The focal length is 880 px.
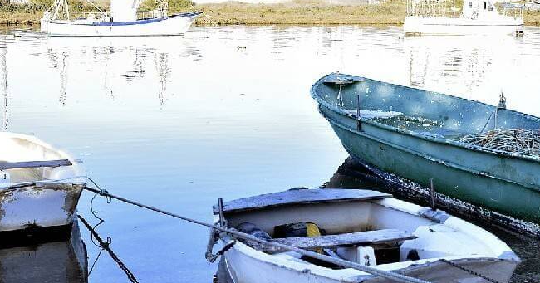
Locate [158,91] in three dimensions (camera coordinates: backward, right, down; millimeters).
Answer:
(-24242, -3075, -1374)

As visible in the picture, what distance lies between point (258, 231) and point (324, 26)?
6438 cm

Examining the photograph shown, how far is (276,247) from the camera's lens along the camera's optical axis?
6.75m

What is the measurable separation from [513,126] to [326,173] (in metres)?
3.00

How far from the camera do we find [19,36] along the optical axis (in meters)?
53.7

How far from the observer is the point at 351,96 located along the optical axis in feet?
51.2

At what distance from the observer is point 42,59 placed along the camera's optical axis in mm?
35749

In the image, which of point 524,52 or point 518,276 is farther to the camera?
point 524,52

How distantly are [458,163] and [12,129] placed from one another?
975cm

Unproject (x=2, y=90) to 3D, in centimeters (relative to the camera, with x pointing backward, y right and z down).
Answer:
(-2405, -730, -141)

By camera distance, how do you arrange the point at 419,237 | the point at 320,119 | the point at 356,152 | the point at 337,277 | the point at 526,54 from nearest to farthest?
the point at 337,277 → the point at 419,237 → the point at 356,152 → the point at 320,119 → the point at 526,54

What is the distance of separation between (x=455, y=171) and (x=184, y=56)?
28.4 metres

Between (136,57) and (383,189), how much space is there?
27.1 meters

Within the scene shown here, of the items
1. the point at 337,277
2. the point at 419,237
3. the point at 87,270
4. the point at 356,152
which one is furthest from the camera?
the point at 356,152

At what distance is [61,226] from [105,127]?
7.96 metres

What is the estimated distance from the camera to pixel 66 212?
9701 mm

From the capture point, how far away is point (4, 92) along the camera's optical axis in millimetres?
23457

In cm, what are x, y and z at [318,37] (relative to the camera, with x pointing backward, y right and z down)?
(-5322, 295, -630)

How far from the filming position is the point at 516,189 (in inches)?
382

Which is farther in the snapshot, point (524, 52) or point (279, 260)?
point (524, 52)

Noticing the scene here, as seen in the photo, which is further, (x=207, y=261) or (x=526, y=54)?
(x=526, y=54)

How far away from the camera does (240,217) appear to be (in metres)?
8.09

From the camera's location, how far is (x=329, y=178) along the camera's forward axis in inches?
528
